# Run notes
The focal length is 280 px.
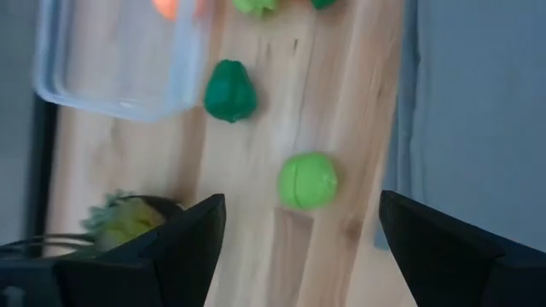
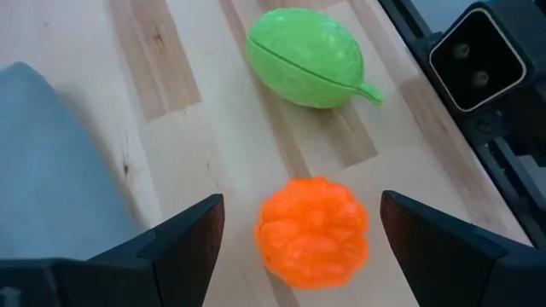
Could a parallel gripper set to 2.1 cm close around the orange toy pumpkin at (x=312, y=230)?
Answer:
No
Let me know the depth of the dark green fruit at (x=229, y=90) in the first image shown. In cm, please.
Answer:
About 23.7 cm.
